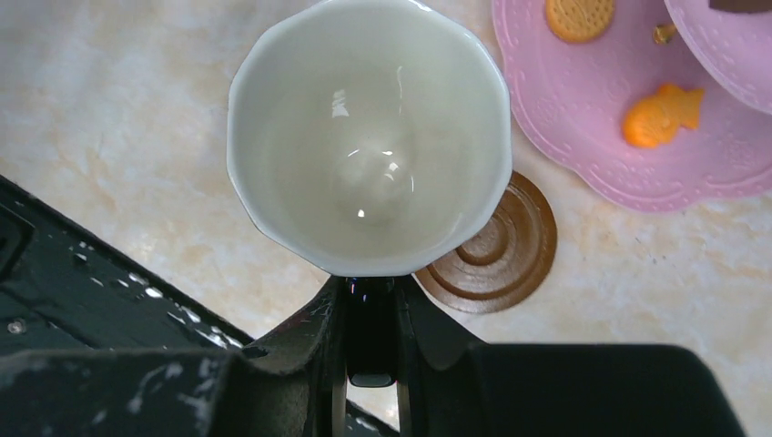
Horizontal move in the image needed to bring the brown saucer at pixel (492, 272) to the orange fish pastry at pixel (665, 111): right.
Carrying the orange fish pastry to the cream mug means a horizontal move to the left in the frame.
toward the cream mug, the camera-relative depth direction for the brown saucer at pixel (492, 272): closer
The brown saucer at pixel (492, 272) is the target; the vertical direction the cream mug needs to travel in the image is down.
